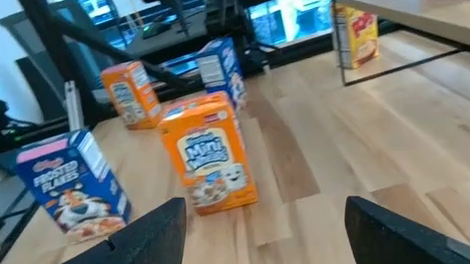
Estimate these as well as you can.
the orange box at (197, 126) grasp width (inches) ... 3.0
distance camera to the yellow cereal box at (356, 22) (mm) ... 556
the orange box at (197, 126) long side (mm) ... 126
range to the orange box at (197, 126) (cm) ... 31.5
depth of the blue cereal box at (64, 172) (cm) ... 34.5
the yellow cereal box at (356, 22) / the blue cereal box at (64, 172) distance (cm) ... 50.4
